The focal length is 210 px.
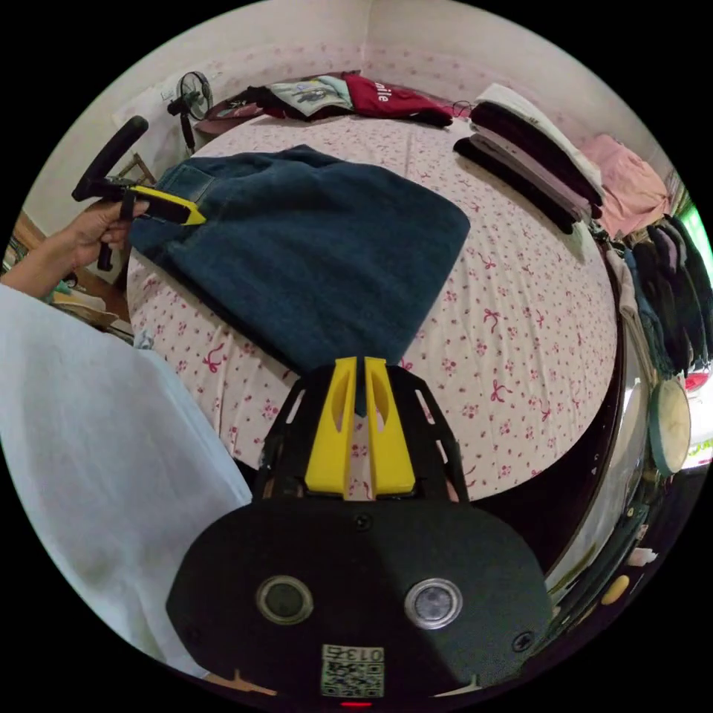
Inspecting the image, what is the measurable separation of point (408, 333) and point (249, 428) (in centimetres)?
18.9

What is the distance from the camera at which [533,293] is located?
248 mm

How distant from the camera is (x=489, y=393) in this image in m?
0.214

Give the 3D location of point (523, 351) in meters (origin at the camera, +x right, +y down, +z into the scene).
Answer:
(0.222, -0.015, 0.227)

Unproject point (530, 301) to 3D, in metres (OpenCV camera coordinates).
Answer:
(0.264, -0.093, 0.244)

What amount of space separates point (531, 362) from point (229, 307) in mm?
375

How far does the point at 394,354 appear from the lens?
0.197m

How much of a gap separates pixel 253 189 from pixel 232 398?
281mm

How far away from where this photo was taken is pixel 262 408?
0.646 ft

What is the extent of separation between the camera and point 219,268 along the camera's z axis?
0.642 feet

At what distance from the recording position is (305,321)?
0.644ft

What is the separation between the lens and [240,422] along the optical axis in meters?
0.192

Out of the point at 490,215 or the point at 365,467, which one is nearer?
the point at 365,467

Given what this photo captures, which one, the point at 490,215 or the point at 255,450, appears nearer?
the point at 255,450

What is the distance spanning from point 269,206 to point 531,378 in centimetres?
41.6

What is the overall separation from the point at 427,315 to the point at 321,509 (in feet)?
0.724

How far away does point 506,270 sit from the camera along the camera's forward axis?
0.252 m

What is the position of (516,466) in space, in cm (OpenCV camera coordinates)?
(20.2, 13.2, 19.9)

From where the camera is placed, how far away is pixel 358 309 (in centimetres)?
20.1

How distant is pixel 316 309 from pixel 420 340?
115 millimetres
